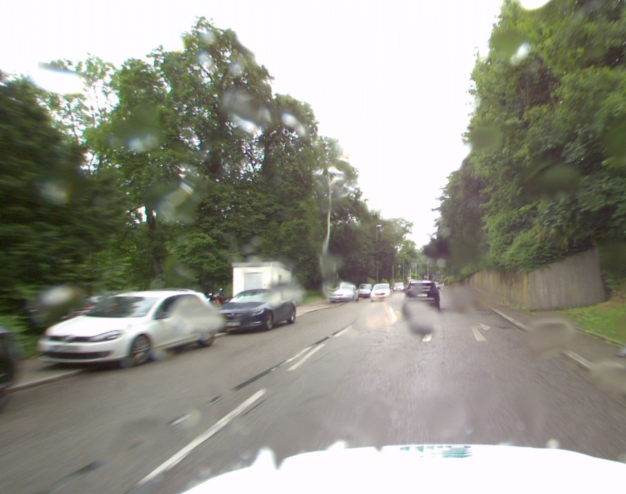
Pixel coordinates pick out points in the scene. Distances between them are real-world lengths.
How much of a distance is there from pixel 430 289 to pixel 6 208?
602 inches

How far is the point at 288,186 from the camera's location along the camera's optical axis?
128 ft

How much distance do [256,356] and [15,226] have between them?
20.6 feet

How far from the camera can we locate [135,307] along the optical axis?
12.2 meters

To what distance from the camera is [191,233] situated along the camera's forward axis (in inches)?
1522

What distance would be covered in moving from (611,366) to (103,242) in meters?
12.8

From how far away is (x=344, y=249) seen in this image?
162 ft

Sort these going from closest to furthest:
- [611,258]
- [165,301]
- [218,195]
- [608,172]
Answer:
[165,301]
[608,172]
[611,258]
[218,195]

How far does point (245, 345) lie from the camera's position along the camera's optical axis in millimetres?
12168

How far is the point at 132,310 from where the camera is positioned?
481 inches

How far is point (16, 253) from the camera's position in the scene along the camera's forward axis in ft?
37.8

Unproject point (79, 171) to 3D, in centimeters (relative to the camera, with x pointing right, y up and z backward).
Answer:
(-621, 203, -1489)

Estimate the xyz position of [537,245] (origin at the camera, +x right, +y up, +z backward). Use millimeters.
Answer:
(9772, 132, -17687)

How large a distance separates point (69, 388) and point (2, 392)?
2.82 m

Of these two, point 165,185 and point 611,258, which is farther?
point 165,185

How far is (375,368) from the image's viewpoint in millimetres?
7663

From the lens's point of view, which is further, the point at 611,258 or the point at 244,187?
the point at 244,187

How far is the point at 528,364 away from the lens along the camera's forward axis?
7.22 metres

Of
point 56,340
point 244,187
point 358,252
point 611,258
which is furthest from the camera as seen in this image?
point 358,252

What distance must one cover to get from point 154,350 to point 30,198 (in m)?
4.57

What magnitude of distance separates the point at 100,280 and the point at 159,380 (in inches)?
271

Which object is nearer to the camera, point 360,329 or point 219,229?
point 360,329

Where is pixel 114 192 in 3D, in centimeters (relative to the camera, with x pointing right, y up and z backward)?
(-518, 143, -1431)
